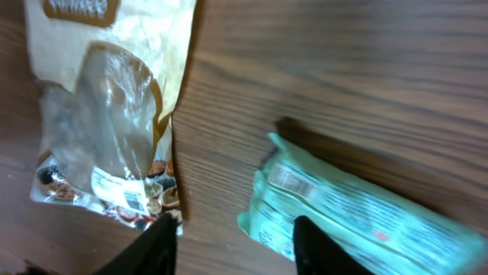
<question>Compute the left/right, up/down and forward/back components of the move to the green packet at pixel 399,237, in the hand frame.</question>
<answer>right by 89 millimeters, down by 38 millimeters, forward by 31 millimeters</answer>
